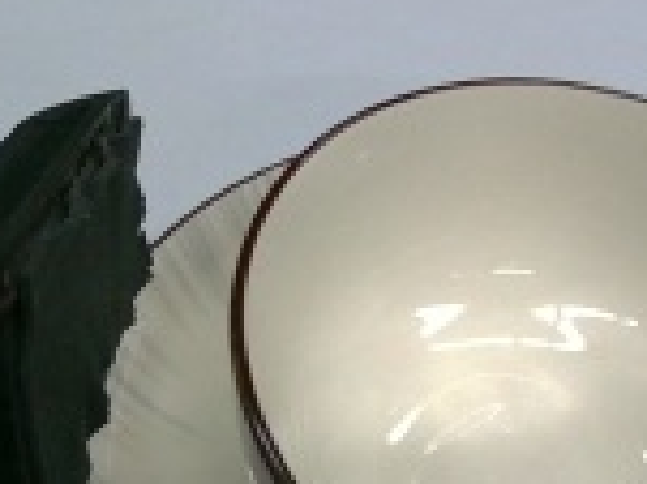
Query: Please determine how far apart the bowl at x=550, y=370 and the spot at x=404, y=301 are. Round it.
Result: 0.04 m
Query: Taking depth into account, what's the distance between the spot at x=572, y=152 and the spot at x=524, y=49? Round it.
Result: 0.11 m
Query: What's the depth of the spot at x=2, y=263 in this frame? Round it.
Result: 0.07 m
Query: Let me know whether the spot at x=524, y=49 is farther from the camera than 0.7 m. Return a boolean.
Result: false
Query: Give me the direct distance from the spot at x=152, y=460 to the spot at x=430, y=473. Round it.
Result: 0.06 m
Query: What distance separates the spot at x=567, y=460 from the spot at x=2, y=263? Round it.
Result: 0.16 m
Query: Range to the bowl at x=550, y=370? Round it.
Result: 0.22 m
